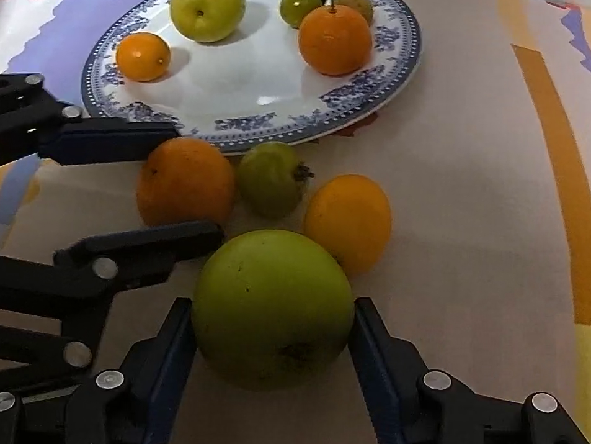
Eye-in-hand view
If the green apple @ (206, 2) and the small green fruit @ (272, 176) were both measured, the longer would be the green apple.
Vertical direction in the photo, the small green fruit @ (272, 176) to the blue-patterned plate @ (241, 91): up.
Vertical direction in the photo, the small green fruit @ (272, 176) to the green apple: up.
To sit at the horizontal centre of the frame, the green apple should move right.
